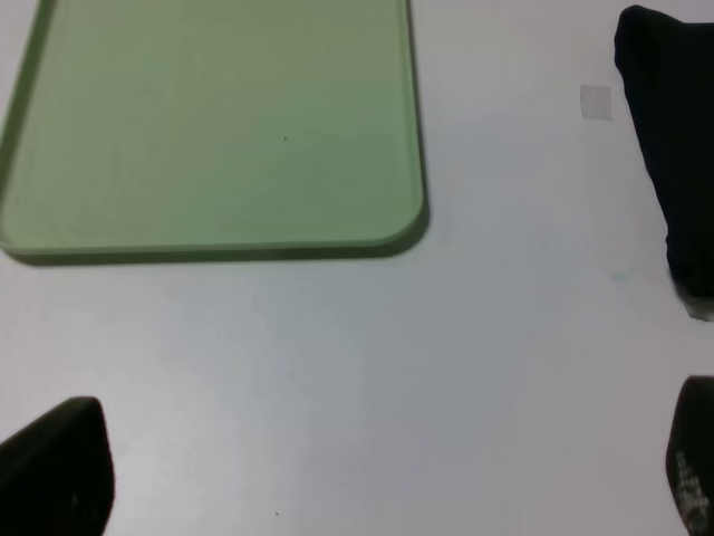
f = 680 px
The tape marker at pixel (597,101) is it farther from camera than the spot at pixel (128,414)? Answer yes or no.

Yes

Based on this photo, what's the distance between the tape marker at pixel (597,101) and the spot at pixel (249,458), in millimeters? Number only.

316

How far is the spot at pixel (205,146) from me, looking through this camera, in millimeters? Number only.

428

